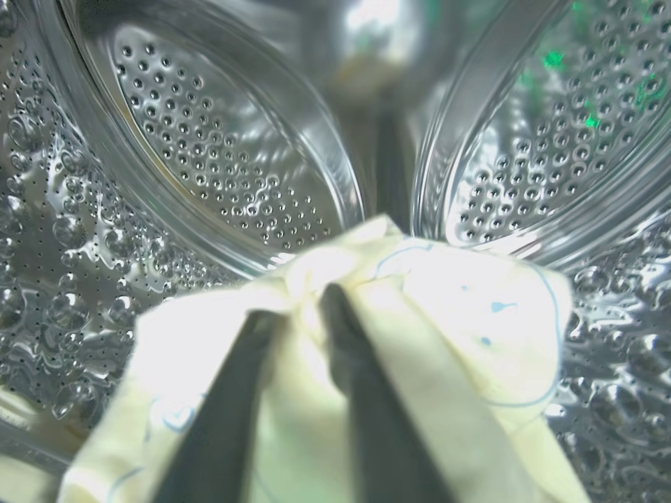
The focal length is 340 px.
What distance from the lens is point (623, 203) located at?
27.1 cm

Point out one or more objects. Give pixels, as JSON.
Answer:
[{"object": "cream bear-print garment", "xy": [449, 307]}]

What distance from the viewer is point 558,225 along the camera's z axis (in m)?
0.29

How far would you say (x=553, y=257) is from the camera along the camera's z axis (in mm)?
296

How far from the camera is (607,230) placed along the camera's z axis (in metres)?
0.28

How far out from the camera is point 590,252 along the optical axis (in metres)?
0.28
